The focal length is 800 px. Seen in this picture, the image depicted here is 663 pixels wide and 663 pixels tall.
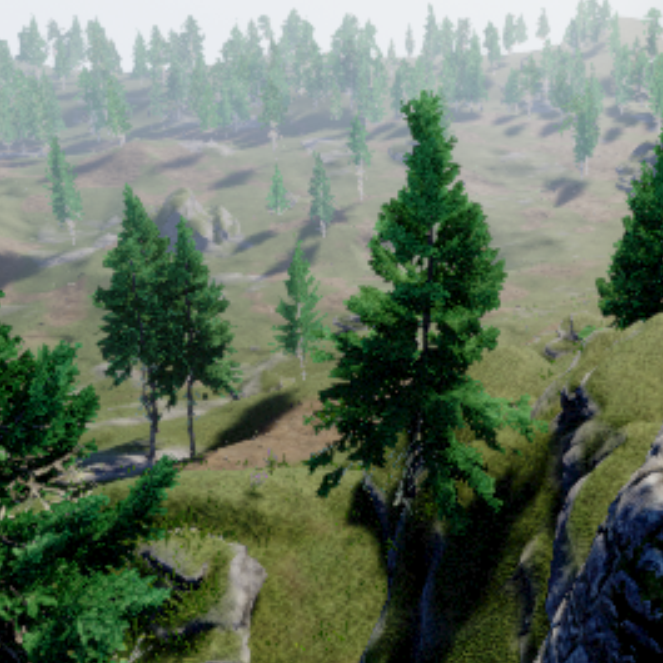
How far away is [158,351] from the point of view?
4583 cm

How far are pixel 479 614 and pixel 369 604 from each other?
5115mm

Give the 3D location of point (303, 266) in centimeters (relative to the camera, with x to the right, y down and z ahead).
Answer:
(-160, -464, 5540)

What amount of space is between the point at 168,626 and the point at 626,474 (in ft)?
34.8

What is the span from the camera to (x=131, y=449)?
168 ft

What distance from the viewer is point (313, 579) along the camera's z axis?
73.2ft

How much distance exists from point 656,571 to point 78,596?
6.73 metres

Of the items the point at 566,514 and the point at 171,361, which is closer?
the point at 566,514

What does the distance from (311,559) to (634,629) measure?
13.7 metres

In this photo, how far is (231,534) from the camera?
853 inches

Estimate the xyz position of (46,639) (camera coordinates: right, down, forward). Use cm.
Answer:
(-302, 326, 1076)

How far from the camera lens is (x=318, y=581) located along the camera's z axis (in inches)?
874

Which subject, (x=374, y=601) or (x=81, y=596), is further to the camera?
(x=374, y=601)

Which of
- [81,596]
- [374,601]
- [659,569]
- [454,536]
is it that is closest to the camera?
[659,569]

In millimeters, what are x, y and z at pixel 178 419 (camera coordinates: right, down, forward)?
(-9723, 5253, 59988)

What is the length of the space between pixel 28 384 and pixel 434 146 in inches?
326

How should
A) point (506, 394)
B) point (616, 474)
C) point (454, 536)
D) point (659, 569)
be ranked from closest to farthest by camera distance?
point (659, 569), point (616, 474), point (454, 536), point (506, 394)

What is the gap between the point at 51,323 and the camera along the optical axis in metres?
84.1

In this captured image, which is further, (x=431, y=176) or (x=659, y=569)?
(x=431, y=176)

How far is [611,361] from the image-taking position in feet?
61.5

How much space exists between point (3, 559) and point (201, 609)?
9.87 meters

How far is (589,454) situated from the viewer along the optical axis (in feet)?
54.8

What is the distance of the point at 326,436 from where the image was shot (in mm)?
48942
